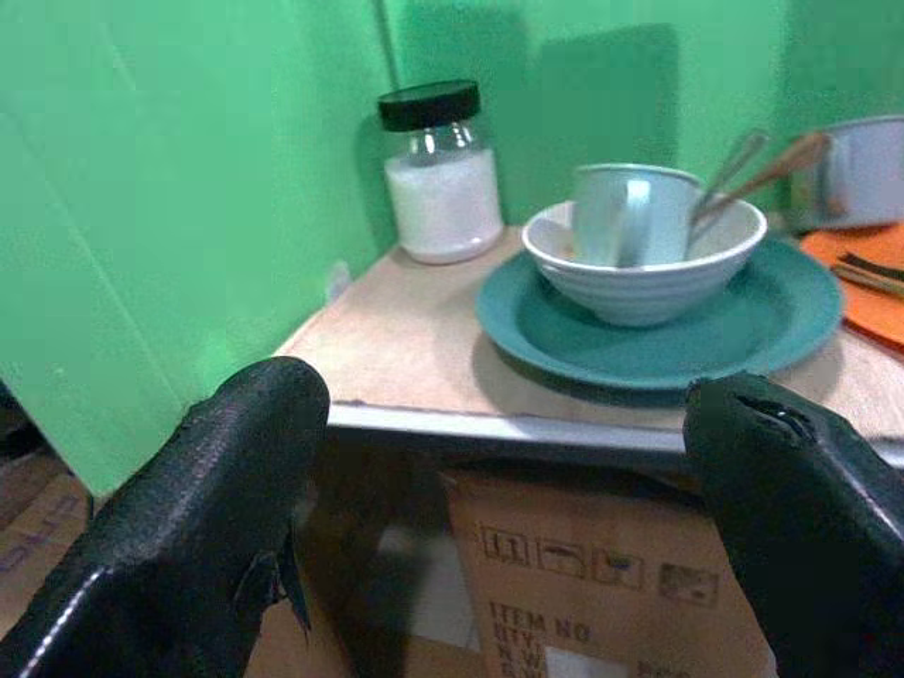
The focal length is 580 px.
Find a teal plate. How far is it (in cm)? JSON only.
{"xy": [656, 336], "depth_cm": 37.4}
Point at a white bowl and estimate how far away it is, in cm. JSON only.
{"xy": [644, 274], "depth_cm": 32.2}
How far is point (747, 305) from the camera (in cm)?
38.1
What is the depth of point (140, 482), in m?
0.064
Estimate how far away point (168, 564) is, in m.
0.057
